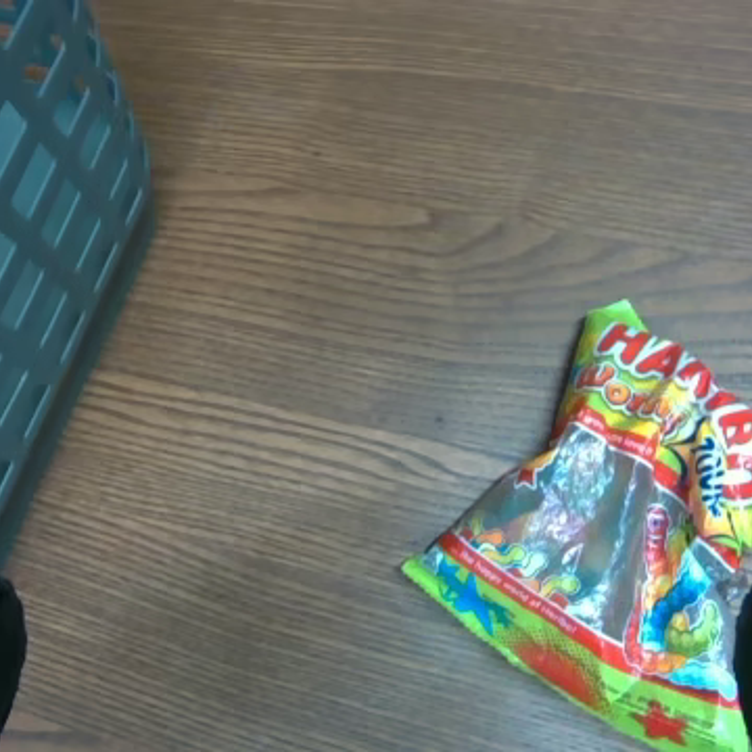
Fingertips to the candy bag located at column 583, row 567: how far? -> Measured at the fingertips, my distance to the candy bag located at column 583, row 567 is 0.194 metres.
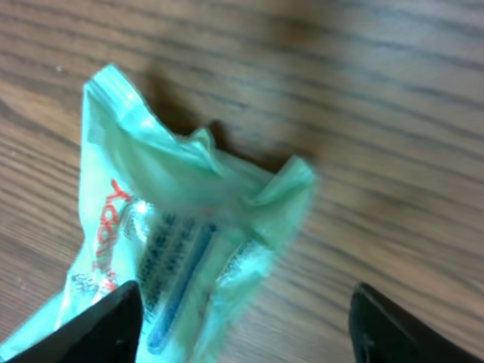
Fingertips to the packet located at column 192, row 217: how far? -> Measured at the fingertips, my distance to the packet located at column 192, row 217 is 0.028 metres.
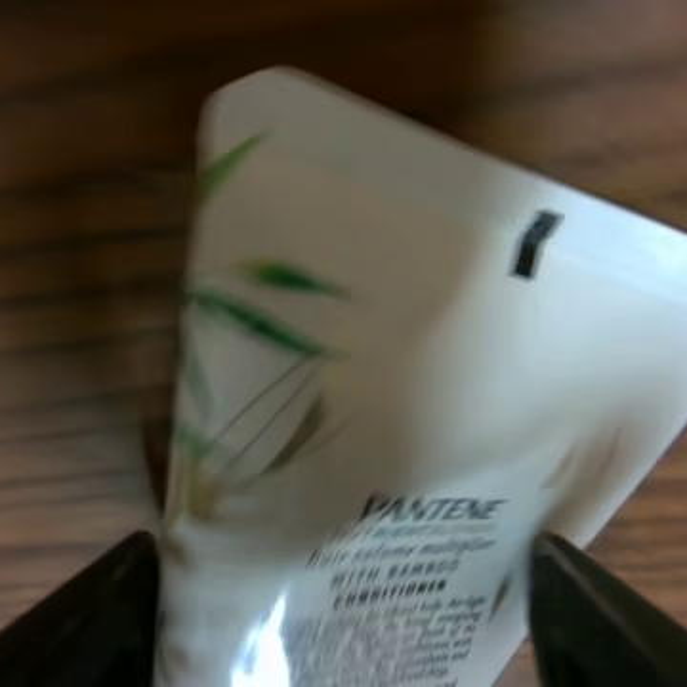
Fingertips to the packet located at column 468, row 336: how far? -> Measured at the fingertips, my distance to the packet located at column 468, row 336 is 0.042 metres.
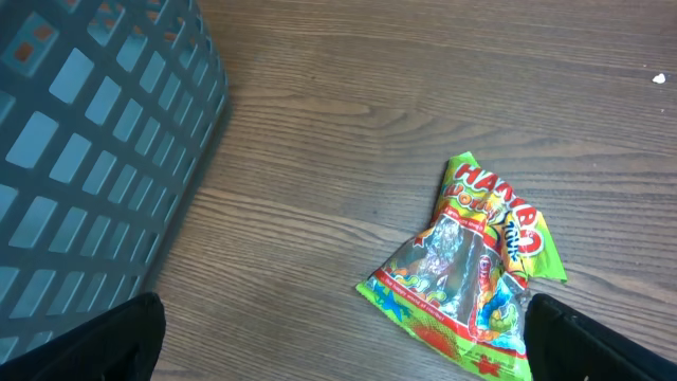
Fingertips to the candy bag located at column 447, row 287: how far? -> Measured at the fingertips, my distance to the candy bag located at column 447, row 287 is 0.194 metres.
